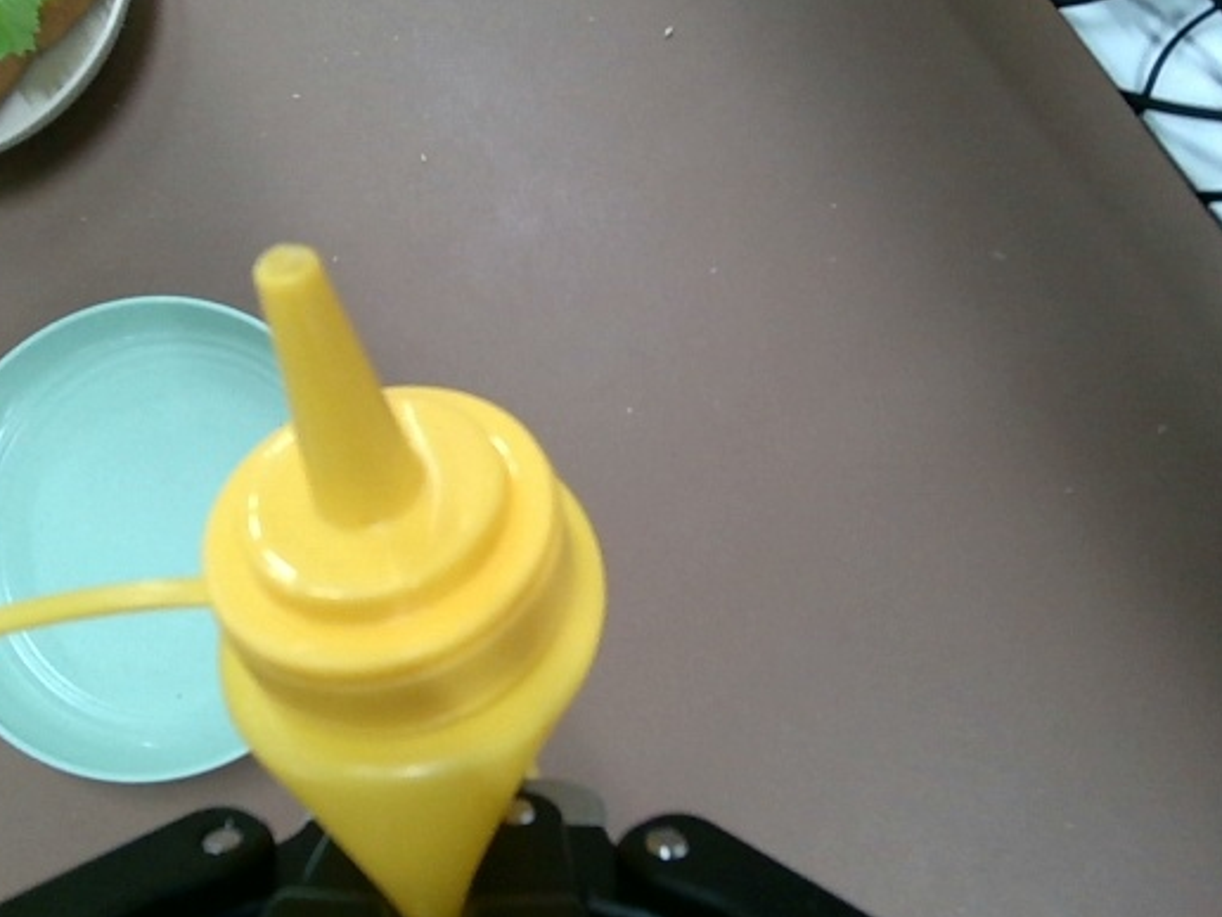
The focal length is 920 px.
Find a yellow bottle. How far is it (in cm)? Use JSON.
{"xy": [403, 560], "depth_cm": 9.3}
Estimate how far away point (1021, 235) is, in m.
0.39
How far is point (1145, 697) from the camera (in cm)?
36.0
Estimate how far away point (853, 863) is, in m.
0.36
